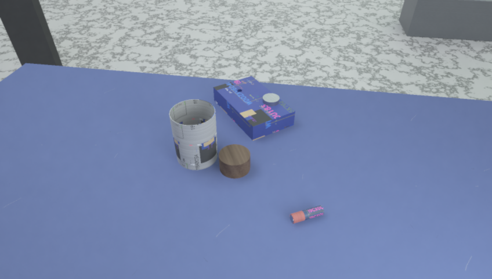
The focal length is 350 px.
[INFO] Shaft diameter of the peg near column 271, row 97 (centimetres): 3
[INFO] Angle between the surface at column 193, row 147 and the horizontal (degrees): 89
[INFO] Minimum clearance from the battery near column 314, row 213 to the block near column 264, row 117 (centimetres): 19
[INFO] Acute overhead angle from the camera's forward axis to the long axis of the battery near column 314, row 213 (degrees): 70
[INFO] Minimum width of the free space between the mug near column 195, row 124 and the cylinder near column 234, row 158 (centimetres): 1
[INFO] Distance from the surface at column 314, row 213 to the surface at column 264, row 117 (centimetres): 22
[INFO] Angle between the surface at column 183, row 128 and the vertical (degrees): 0
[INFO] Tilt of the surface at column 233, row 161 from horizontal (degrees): 0
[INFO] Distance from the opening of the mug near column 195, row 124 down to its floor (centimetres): 9
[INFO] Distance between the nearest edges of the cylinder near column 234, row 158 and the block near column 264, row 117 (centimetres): 5
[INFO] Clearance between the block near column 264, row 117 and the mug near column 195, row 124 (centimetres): 7
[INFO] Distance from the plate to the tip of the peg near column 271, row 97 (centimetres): 1
